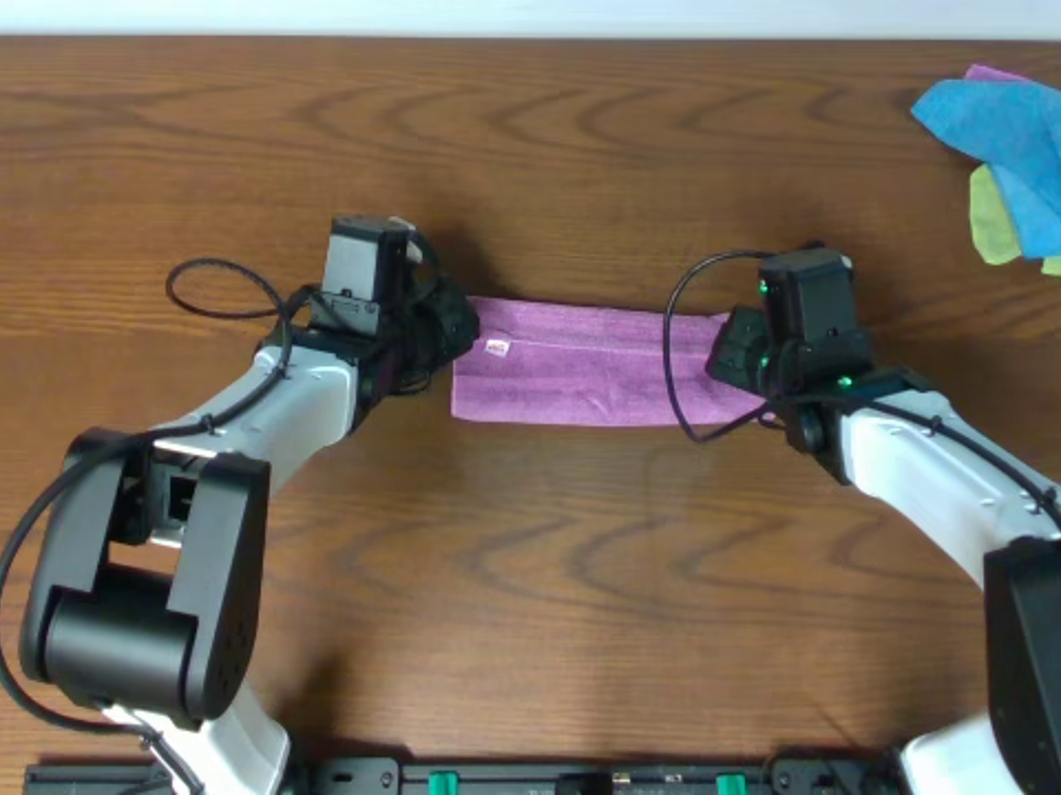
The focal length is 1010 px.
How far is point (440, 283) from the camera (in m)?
0.826
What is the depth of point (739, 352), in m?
0.817
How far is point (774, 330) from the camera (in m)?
0.722
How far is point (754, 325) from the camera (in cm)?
81.2
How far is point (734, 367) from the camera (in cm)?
82.0
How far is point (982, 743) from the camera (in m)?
0.563
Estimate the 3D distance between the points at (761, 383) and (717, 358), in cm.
4.5
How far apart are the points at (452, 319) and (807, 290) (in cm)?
29.6
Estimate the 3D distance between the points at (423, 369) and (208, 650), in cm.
41.6
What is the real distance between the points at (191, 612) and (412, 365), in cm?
37.2
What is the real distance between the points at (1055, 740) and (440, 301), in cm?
55.0
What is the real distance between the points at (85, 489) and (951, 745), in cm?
50.7
